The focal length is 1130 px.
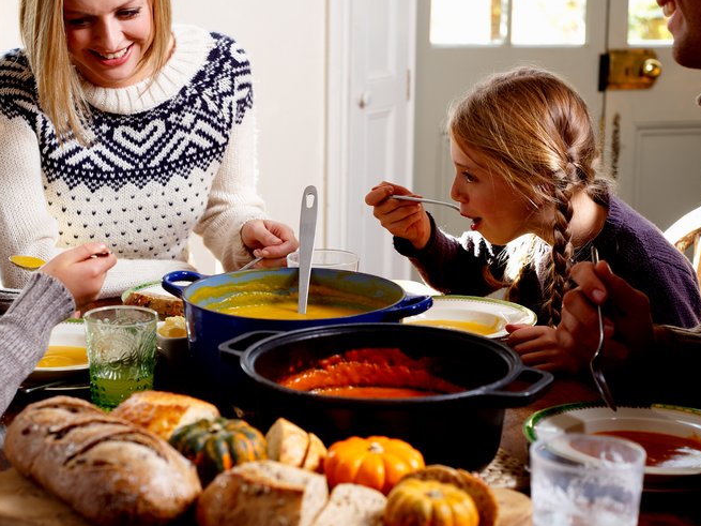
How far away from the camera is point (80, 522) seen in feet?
3.01

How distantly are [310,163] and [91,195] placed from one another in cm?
148

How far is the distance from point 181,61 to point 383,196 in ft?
1.79

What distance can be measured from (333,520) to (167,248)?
1.51 m

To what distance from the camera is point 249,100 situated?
2.35m

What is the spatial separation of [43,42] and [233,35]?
1.44 metres

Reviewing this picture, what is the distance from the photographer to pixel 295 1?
3461mm

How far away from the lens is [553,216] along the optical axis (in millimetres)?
1962

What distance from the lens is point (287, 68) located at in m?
3.50

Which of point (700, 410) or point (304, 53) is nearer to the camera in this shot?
point (700, 410)

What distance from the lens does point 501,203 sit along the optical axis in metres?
2.02

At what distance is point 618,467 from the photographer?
2.79 feet

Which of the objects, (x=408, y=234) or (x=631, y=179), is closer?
(x=408, y=234)

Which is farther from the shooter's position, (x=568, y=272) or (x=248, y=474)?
(x=568, y=272)

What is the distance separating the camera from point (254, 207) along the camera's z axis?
2.36 meters

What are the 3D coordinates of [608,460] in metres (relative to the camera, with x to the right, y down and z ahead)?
(0.20, 0.15, 0.88)

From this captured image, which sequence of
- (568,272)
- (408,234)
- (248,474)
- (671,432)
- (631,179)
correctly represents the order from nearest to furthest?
(248,474) → (671,432) → (568,272) → (408,234) → (631,179)

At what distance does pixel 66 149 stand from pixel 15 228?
0.19 metres

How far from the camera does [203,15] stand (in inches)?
131

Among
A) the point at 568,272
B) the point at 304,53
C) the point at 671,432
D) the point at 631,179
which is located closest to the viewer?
the point at 671,432

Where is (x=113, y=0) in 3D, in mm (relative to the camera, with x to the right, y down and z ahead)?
(-429, -476, 2023)

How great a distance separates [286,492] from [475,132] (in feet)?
4.14

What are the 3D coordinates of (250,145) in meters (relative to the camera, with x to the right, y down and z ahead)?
(-0.21, -0.25, 2.38)
